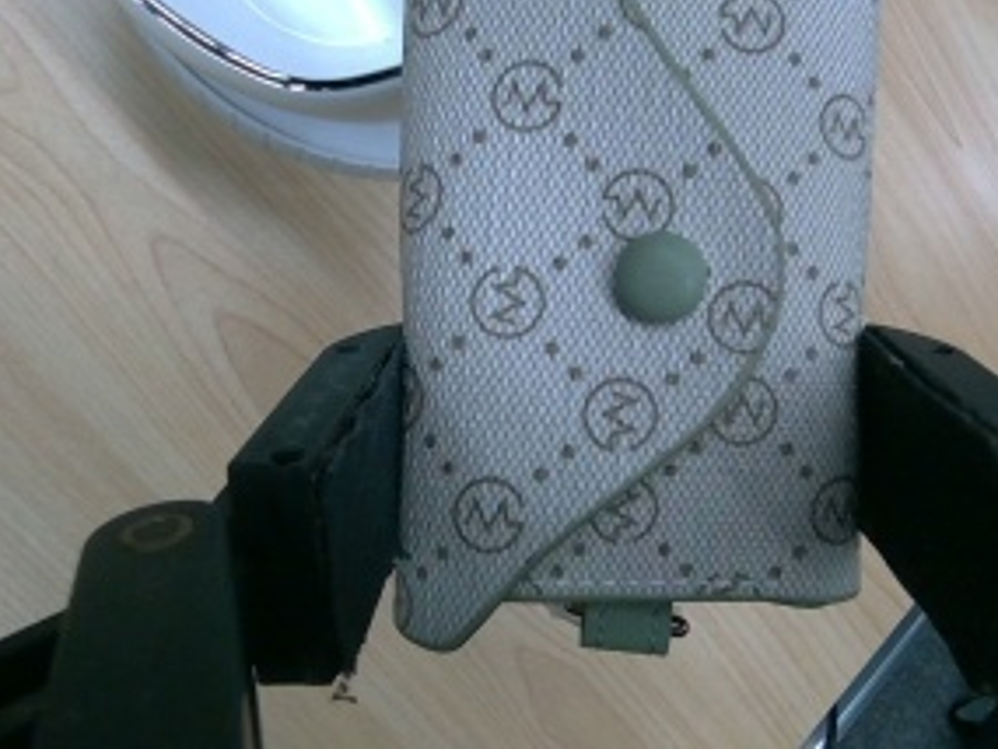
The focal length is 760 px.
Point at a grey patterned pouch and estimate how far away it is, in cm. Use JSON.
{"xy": [635, 243], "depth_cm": 8.6}
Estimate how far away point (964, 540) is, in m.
0.073
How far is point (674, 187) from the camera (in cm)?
8.7
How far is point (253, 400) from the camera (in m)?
0.229
